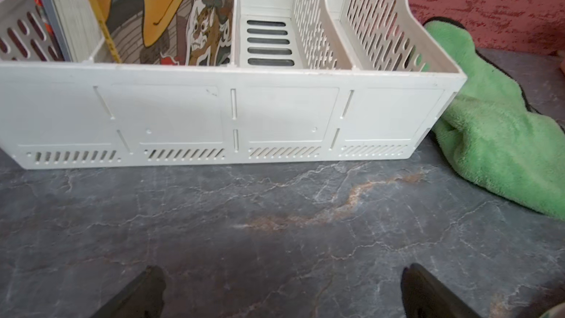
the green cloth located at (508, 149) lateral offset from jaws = 199 millimetres right.
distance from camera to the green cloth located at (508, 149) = 217 millimetres.
